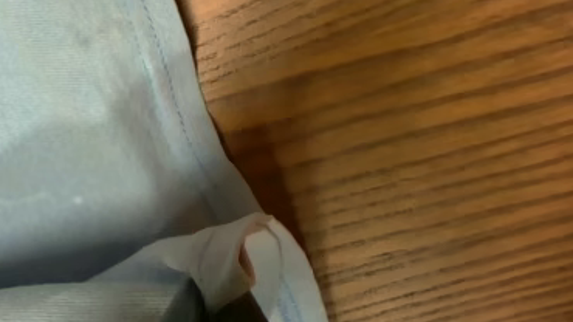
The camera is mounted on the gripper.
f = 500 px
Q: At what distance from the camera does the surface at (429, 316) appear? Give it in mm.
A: 187 mm.
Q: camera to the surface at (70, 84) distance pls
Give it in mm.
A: 155 mm.
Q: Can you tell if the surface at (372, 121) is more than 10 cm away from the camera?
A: Yes.
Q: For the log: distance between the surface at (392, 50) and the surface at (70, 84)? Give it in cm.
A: 10.2 cm.
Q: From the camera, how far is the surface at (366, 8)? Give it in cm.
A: 15.0 cm.
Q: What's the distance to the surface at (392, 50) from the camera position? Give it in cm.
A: 15.4 cm.
